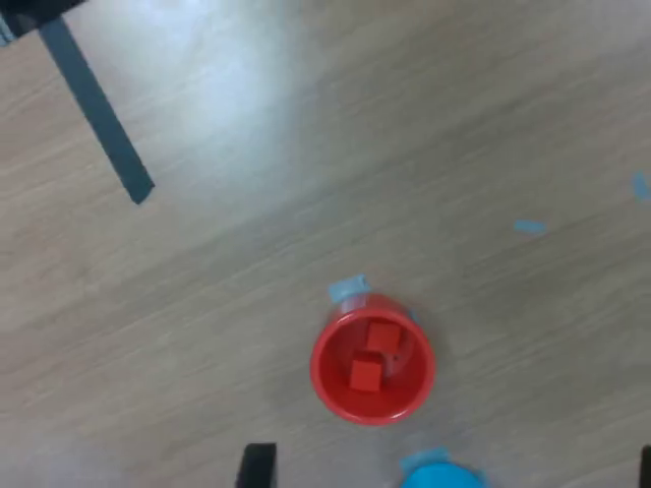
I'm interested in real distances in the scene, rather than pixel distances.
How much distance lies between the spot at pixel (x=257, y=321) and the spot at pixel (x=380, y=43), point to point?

25.6 centimeters.

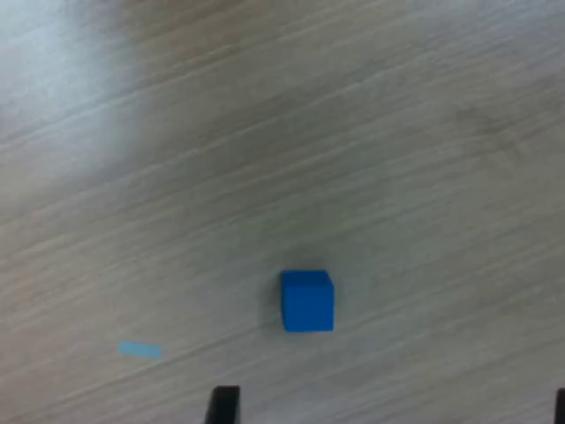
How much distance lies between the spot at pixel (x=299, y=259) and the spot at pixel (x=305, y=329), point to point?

4.0 centimeters.

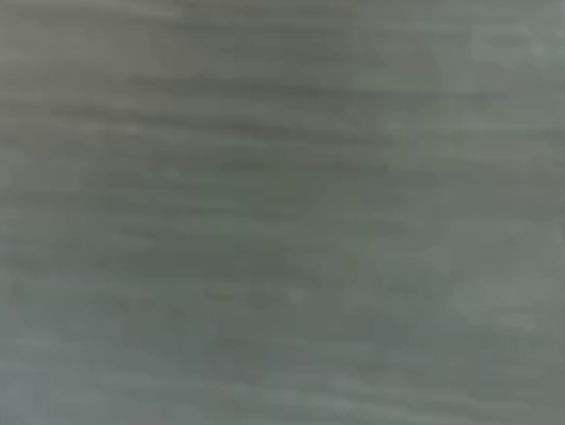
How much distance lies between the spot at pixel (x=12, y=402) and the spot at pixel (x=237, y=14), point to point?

11.9 centimeters.

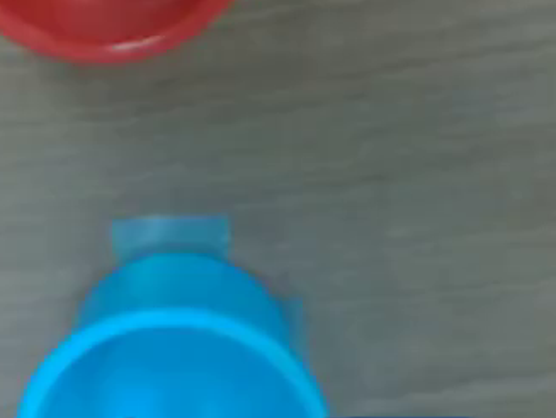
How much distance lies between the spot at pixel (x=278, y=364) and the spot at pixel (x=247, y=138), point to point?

9.1 centimeters.

